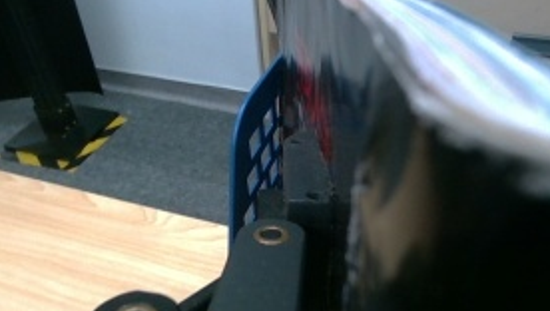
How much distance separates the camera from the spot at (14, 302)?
The spot at (14, 302) sits about 439 millimeters away.
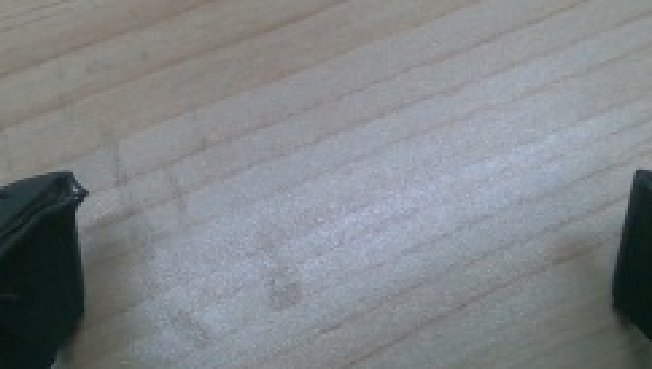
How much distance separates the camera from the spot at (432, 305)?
The spot at (432, 305) sits about 104 millimeters away.
